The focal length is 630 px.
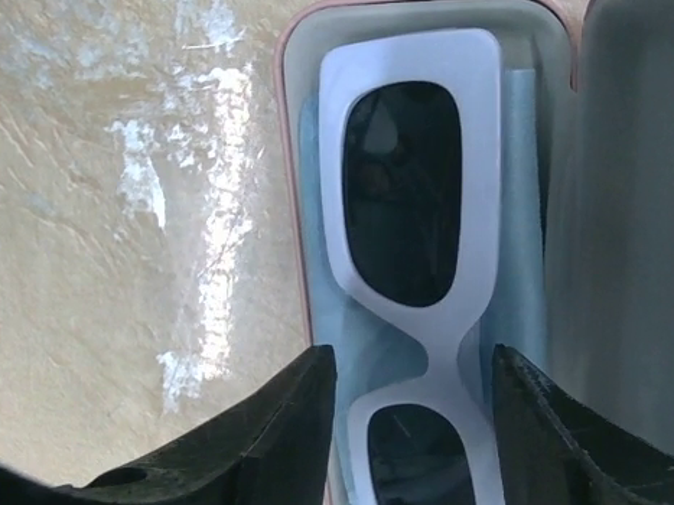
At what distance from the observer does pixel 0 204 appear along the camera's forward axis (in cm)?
18.1

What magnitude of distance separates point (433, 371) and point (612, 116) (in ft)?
0.232

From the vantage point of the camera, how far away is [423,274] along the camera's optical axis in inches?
5.67

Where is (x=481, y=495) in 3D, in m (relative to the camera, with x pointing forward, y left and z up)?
(0.152, -0.036, -0.061)

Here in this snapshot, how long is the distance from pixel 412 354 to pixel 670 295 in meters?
0.068

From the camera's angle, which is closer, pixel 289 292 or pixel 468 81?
pixel 468 81

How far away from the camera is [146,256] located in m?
0.181

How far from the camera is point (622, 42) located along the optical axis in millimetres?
110

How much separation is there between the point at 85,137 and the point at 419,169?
0.090 meters

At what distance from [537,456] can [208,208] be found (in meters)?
0.113

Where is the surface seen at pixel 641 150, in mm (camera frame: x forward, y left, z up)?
(106, -54, 18)

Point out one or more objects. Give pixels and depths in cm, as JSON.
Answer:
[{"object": "white-framed sunglasses", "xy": [406, 61], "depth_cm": 13.5}]

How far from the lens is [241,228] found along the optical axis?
17.5 centimetres

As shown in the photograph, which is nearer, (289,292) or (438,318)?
(438,318)

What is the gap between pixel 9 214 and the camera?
182 mm

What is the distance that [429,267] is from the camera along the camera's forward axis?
5.63 inches

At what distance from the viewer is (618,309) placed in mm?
120

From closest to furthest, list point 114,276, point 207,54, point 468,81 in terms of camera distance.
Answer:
1. point 468,81
2. point 207,54
3. point 114,276
